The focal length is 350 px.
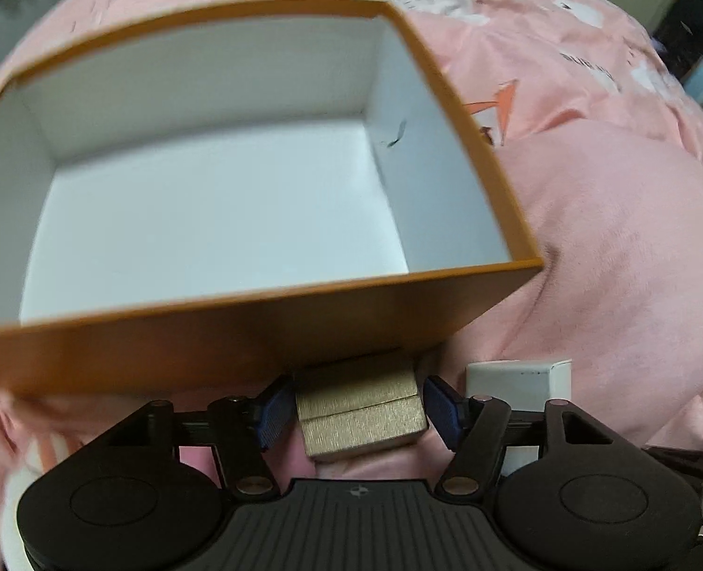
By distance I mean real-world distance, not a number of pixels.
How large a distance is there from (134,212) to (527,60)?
1.240 ft

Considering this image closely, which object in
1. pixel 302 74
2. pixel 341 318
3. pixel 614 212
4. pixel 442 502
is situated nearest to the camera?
pixel 442 502

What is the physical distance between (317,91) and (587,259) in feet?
0.767

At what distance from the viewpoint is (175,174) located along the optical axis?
0.778 ft

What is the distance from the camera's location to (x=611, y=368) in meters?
0.138

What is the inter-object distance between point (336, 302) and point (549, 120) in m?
0.289

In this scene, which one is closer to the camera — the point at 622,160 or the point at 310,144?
the point at 622,160

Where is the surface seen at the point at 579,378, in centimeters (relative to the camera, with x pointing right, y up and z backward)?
(11.9, -4.7, -14.9)

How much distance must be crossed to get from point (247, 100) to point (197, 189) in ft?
0.291

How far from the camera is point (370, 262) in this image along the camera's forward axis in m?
0.227

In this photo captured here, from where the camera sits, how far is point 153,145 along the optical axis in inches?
9.60

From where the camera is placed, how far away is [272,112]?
0.880 feet

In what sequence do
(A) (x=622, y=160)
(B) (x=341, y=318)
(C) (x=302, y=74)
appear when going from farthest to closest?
(C) (x=302, y=74) → (A) (x=622, y=160) → (B) (x=341, y=318)

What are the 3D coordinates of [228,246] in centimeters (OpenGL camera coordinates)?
(-8.2, 2.6, -22.1)

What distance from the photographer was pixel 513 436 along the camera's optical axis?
0.282ft

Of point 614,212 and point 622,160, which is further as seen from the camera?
point 622,160

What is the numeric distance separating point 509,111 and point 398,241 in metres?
0.167

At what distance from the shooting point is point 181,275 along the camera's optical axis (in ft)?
0.682

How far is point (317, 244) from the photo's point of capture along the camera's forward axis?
0.756 ft

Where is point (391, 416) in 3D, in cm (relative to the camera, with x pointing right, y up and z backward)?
(1.8, -5.9, -14.8)

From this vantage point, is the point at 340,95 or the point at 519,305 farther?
the point at 340,95

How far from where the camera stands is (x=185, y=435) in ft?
0.278

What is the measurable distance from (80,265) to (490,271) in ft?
0.844
